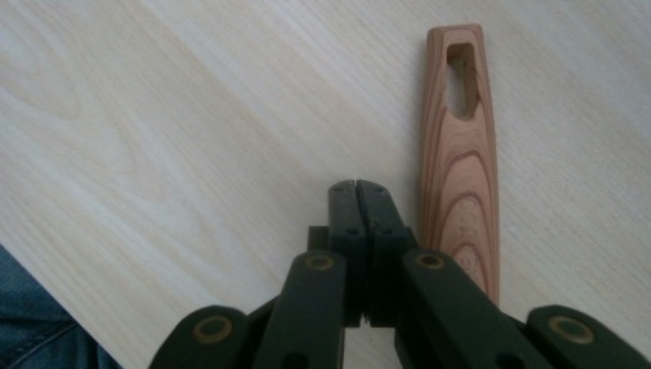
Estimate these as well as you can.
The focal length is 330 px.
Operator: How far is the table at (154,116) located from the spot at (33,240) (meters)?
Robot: Around 0.074m, point to point.
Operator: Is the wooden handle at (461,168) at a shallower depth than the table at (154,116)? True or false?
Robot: True.
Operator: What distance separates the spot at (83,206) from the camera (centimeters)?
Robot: Depth: 13.3cm.
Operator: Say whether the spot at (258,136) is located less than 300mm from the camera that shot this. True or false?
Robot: True.
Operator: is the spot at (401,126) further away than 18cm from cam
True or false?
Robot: False.
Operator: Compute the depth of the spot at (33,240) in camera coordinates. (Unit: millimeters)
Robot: Estimated at 136mm.
